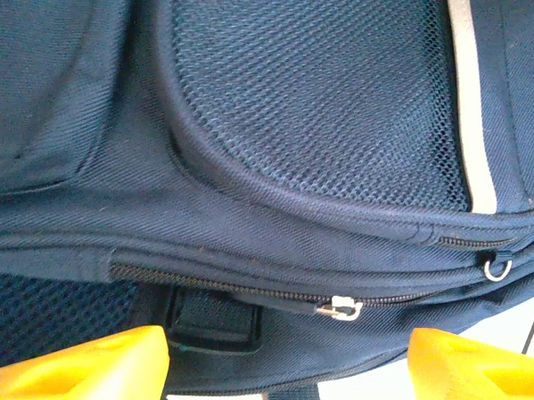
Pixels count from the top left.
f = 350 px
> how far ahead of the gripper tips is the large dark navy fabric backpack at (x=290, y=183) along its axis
Roughly 1.7 centimetres.
